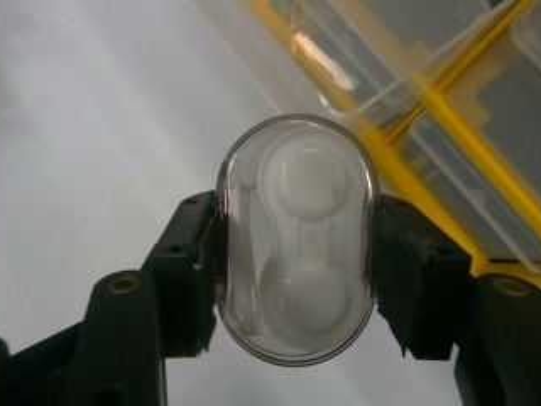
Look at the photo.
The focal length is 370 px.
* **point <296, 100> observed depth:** 330 mm
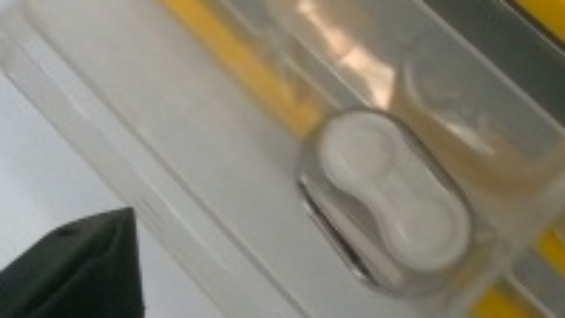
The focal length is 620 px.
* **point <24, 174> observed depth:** 344 mm
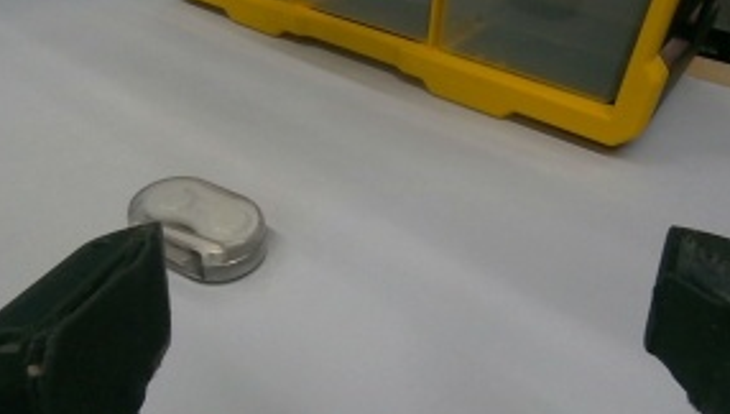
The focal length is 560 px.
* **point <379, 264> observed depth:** 245 mm
